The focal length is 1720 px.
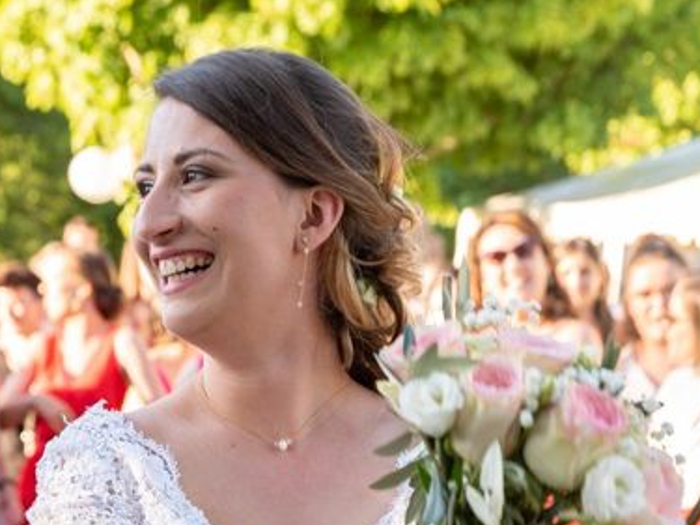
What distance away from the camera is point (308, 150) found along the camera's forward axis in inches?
100

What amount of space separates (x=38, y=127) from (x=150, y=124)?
4075 centimetres

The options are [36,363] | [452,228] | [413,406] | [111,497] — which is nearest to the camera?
[413,406]

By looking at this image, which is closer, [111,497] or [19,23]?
[111,497]

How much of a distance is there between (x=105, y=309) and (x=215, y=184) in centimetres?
547

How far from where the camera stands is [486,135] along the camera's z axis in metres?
20.9

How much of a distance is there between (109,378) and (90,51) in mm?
11903

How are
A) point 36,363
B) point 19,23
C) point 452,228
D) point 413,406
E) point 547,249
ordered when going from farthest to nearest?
point 452,228, point 19,23, point 36,363, point 547,249, point 413,406

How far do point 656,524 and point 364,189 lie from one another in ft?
2.59

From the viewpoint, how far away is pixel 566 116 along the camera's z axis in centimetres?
2048

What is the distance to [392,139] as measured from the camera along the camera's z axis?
275 cm

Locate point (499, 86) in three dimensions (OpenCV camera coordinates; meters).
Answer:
(1.72, -2.02, 19.98)

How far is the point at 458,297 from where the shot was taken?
2.24m

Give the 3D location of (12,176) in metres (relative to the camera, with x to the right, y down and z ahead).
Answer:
(-8.19, -2.08, 41.52)

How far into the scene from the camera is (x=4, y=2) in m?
19.4

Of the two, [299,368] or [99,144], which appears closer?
[299,368]

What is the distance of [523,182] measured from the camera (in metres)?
40.4

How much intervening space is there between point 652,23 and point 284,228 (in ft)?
63.1

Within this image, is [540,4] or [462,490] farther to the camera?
[540,4]

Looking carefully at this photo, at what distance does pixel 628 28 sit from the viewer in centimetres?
2104

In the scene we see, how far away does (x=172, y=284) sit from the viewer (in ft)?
8.03

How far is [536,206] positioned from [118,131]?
4836mm

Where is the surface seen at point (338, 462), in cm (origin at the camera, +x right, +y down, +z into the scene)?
(-2, 30, 259)
